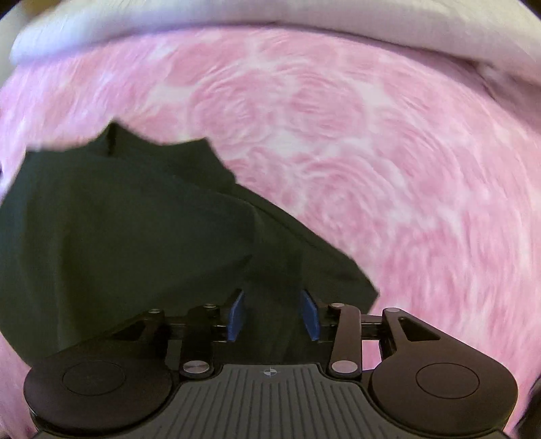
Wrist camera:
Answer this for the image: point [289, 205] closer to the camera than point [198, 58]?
Yes
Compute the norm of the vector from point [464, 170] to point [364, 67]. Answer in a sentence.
As the crow flies, point [464, 170] to point [364, 67] is 0.211 metres.
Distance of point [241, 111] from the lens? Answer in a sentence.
Point [241, 111] lies at roughly 0.281 metres from the camera.
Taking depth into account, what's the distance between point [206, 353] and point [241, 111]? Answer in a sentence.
The distance separating point [206, 353] and point [241, 111] is roughly 0.285 metres.
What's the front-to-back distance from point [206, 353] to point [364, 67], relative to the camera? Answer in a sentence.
Relative to point [206, 353], point [364, 67] is further back by 0.243 metres.
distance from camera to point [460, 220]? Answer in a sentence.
From where the picture was taken, point [460, 220] is about 0.231 metres away.
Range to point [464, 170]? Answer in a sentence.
The picture puts point [464, 170] at a depth of 0.250 metres.
